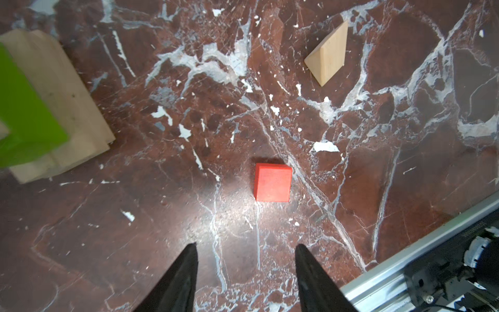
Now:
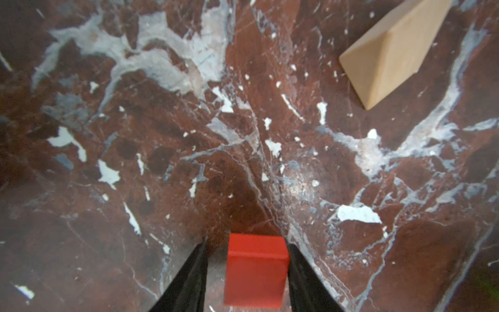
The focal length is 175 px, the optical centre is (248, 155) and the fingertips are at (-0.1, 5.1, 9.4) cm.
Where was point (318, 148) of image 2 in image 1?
[299, 109]
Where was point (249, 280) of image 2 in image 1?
[270, 183]
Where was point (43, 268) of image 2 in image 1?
[142, 197]
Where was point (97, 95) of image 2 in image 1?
[180, 87]
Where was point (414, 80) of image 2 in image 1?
[343, 69]
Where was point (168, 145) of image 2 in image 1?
[218, 113]
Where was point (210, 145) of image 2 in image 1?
[241, 111]
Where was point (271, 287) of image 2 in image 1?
[282, 187]
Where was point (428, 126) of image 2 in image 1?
[354, 93]
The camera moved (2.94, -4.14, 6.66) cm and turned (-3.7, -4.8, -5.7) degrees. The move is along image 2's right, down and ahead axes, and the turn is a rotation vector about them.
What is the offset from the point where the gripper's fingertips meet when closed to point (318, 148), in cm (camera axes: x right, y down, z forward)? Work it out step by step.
Match in image 1: (299, 109)
Lens distortion: small, but non-square pixels can throw off triangulation
Depth by eye ~ 8.9 cm
Right of the camera = (x - centre x) * depth / focal length = (318 - 248) * 8.9 / 175 = 3.6 cm
Down from the camera = (y - centre y) * depth / focal length = (148 - 155) * 8.9 / 175 = -0.4 cm
Offset = (right, down, depth) - fingertips = (3.6, -0.4, 8.9) - (-0.1, 5.1, 9.4) = (3.7, -5.5, -0.5) cm
Between the fingers? no
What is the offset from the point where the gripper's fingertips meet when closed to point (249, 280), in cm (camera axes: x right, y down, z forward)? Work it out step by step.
Match in image 1: (270, 183)
Lens distortion: small
Without the rotation = (270, 183) rotated by (3.7, 4.8, 5.7) degrees = (282, 175)
Parallax in y = 175 - 280 = -105 px
Pixels from centre = 175 - 155 = 20 px
Depth = (focal length * move down - pixels from centre * move ahead) / parallax = (175 * (-4.14) - 20 * 6.66) / (-105) = (-724.5 - 133.2) / (-105) = -857.7 / (-105) = 8.2 cm
Right of the camera ~ 0.1 cm
Down from the camera ~ 5.5 cm
Offset = (right, down, depth) - fingertips = (0.1, 5.5, 8.2) - (-0.1, 5.1, 9.4) = (0.2, 0.4, -1.2) cm
Between the fingers? yes
